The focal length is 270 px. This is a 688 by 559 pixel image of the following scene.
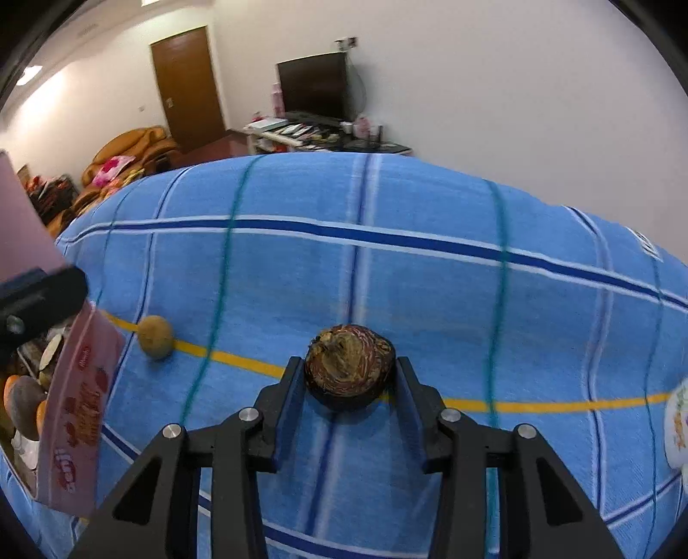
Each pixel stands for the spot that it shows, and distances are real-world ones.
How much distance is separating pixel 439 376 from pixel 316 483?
7.7 centimetres

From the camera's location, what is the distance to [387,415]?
11.3cm

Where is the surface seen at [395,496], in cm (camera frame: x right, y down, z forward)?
(2.0, 8.5, 8.7)

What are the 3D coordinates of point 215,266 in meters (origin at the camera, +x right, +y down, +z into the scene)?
(-0.081, -0.018, 0.147)

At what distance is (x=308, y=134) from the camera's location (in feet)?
4.53

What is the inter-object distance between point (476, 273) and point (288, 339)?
0.337ft

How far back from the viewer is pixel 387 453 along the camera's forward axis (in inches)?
3.98

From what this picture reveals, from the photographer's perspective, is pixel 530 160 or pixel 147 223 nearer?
pixel 147 223

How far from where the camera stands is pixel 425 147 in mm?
1149

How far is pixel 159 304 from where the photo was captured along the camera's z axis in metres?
0.15

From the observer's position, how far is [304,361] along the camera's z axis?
0.11m

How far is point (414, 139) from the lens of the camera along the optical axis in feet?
3.83

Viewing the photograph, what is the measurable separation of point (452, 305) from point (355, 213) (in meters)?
0.07

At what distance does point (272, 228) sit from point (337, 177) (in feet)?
0.15

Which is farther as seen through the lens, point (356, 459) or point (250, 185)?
point (250, 185)

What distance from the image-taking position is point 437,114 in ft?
3.19

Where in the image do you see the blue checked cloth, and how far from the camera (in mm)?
[387, 267], 131 mm

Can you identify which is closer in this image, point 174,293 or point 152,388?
point 152,388
